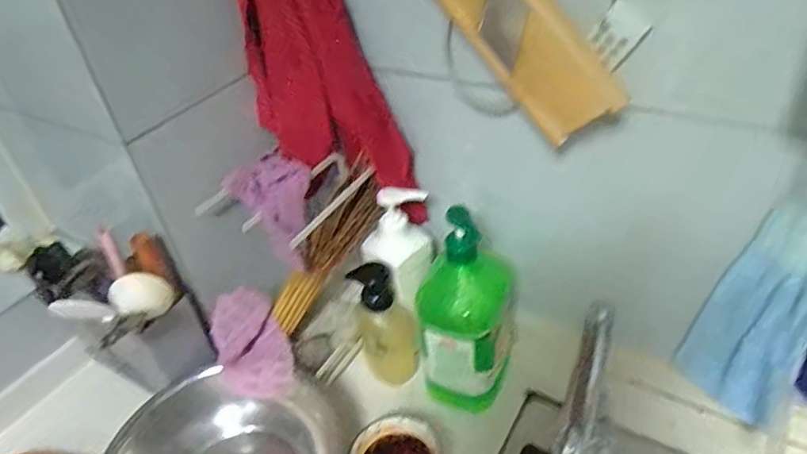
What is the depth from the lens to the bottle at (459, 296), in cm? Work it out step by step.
Edges: (465, 207), (465, 410)
Actual size across the view: about 25.8 cm
Apparent size = 410 - 207 = 203 px
Focal length: about 570 px
Distance = focal length * actual size / apparent size = 570 * 25.8 / 203 = 72.4 cm
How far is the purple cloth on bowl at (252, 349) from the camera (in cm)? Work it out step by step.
Edges: (237, 288), (267, 399)
Actual size across the view: about 15.3 cm
Apparent size = sqrt((267 - 237)^2 + (399 - 288)^2) = 115 px
Distance = focal length * actual size / apparent size = 570 * 15.3 / 115 = 75.8 cm
